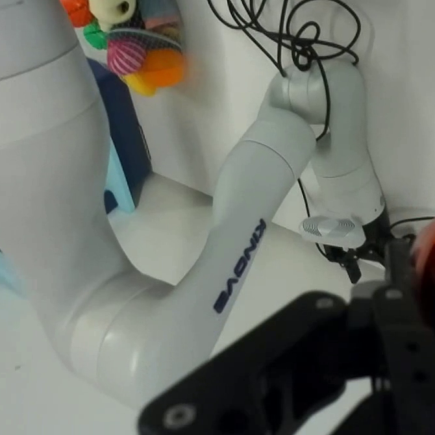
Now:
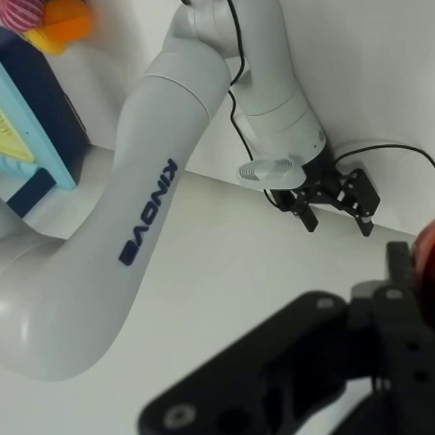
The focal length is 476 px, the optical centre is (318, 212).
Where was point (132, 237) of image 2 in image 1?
[225, 288]
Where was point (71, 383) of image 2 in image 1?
[116, 402]
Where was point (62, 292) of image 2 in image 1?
[167, 334]
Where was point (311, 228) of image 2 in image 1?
[354, 280]
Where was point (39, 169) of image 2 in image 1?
[106, 191]
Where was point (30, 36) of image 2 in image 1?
[128, 79]
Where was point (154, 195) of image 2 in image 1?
[246, 250]
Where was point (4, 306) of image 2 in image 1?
[118, 341]
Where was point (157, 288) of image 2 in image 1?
hidden
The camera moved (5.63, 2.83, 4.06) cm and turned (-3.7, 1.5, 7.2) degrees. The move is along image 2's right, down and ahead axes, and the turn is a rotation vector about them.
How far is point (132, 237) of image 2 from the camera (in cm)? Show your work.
Match in image 1: (225, 288)
Lens distortion: small
Corrected for the turn = (225, 288) rotated by (3.7, -1.5, -7.2) degrees = (221, 269)
Shift in x = 221 - 132 = 89 px
Pixels from centre = 221 - 318 = -97 px
Depth = (focal length * move right - pixels from centre * move ahead) / shift = (476 * 5.63 - (-97) * 4.06) / 89 = (2679.88 - (-393.82)) / 89 = 3073.7 / 89 = 34.5 cm
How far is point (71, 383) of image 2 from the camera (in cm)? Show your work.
Match in image 1: (116, 402)
Lens distortion: small
Corrected for the turn = (116, 402) rotated by (3.7, -1.5, -7.2) degrees = (130, 393)
Shift in x = 130 - 71 = 59 px
Pixels from centre = 130 - 318 = -188 px
Depth = (focal length * move right - pixels from centre * move ahead) / shift = (476 * 5.63 - (-188) * 4.06) / 59 = (2679.88 - (-763.28)) / 59 = 3443.16 / 59 = 58.4 cm
